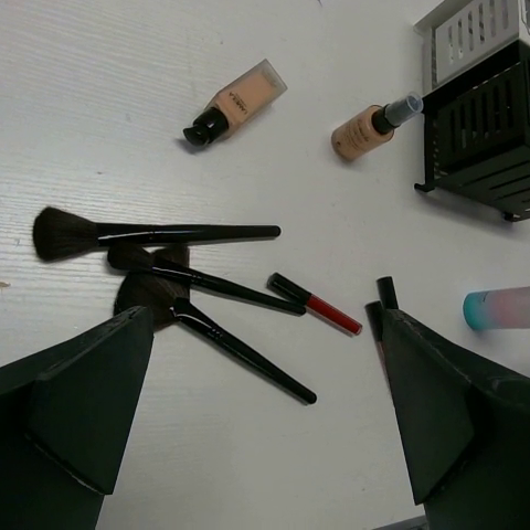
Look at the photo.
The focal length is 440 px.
how wide would u say the tan bottle at [261, 85] is
I'd say 0.031 m.
please estimate depth for the dark cap at [212, 124]
Estimated at 0.344 m.
Actual length of the dark cap at [212, 124], please.
Probably 0.035 m.
What is the depth value of the tan bottle at [261, 85]?
Roughly 0.364 m.
I want to know how far the dark cap at [212, 124] is from the brush handle at [184, 311].
It comes to 0.149 m.
